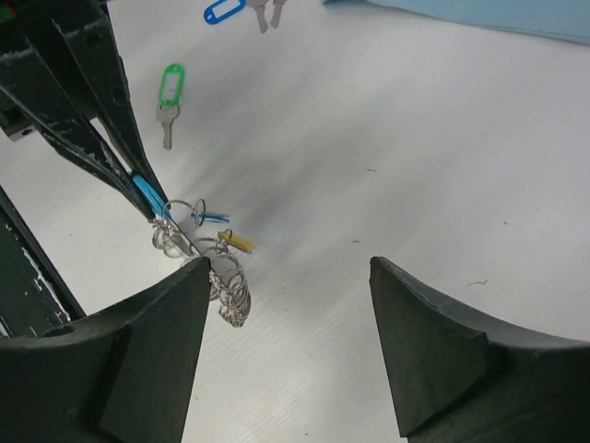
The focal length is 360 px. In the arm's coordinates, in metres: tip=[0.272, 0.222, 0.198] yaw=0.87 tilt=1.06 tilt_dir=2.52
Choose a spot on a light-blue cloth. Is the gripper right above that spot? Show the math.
Light-blue cloth: pixel (556, 18)
Where the gripper would land: (318, 273)
Offset right in the picture ≈ 0.217 m
Offset up in the picture ≈ 0.225 m
Picture right, in the arm's axes = (cos(yaw), sin(yaw)) = (cos(0.87), sin(0.87)) = (0.645, 0.764)
Picture up, in the arm's axes = (-sin(yaw), cos(yaw)) = (-0.764, 0.645)
Move = offset right × picture right + offset up × picture up = 0.217 × (0.645, 0.764) + 0.225 × (-0.764, 0.645) = (-0.032, 0.311) m
New position = tip + move = (0.272, 0.222) + (-0.032, 0.311) = (0.240, 0.533) m
Distance to move = √((-0.032)² + 0.311²) = 0.313 m
Lined up (within 0.02 m)? 0.313 ≥ 0.02, so no
